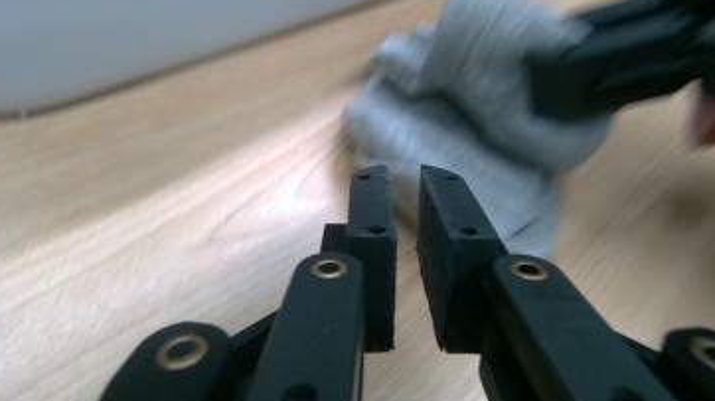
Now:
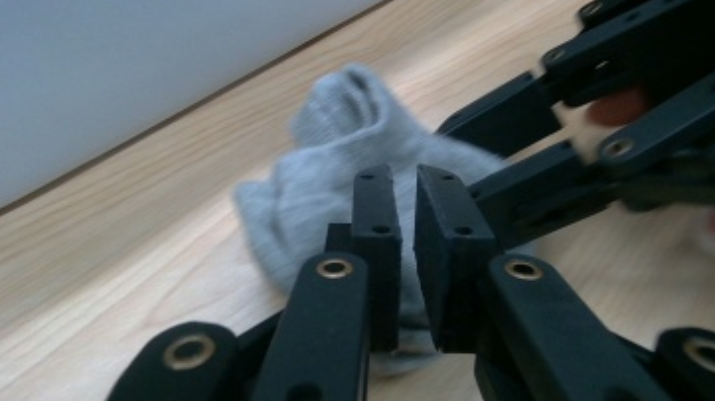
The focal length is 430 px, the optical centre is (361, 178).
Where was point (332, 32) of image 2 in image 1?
[379, 3]
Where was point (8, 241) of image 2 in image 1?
[61, 140]
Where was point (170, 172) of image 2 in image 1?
[227, 102]
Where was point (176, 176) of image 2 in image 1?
[233, 107]
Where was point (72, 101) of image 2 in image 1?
[154, 9]
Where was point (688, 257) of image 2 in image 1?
[679, 253]
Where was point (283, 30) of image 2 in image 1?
out of view
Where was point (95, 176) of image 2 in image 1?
[150, 92]
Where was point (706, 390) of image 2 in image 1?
on the gripper
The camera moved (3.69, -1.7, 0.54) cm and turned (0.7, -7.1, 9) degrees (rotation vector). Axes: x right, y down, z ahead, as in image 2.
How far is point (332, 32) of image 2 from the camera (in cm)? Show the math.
Match in image 1: (379, 3)
Lens distortion: small
With the camera's turn undone = (379, 3) rotated by (-0.7, 7.1, -9) degrees = (405, 3)
Disparity in x = 405 − 332 = 73 px
Pixels from centre = 405 − 361 = 44 px
Depth = (focal length × move right − pixels from centre × move ahead) ÷ disparity = (430 × 3.69 − 44 × 0.54) ÷ 73 = (1586.7 − 23.76) ÷ 73 = 1562.94 ÷ 73 = 21.4 cm
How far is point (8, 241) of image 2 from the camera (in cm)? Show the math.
Match in image 1: (61, 140)
Lens distortion: small
With the camera's turn undone = (61, 140) rotated by (-0.7, 7.1, -9) degrees = (133, 188)
Disparity in x = 133 − 8 = 125 px
Pixels from centre = 133 − 361 = -228 px
Depth = (focal length × move right − pixels from centre × move ahead) ÷ disparity = (430 × 3.69 − (-228) × 0.54) ÷ 125 = (1586.7 − (-123.12)) ÷ 125 = 1709.82 ÷ 125 = 13.7 cm
